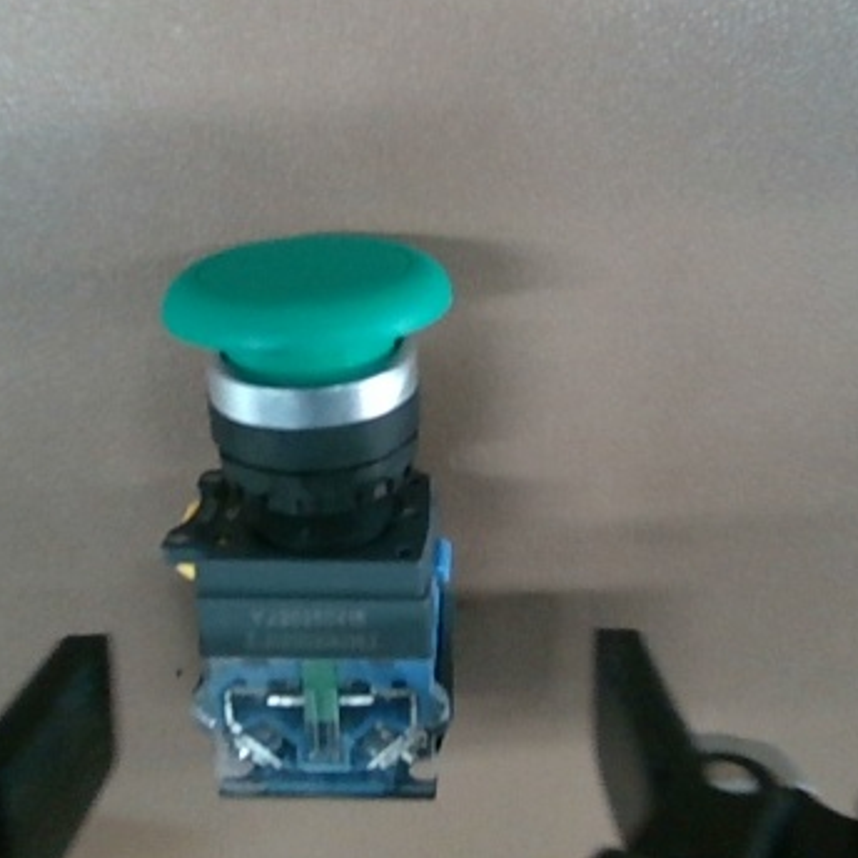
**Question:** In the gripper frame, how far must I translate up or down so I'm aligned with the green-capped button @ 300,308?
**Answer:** Estimate: 65 mm up.

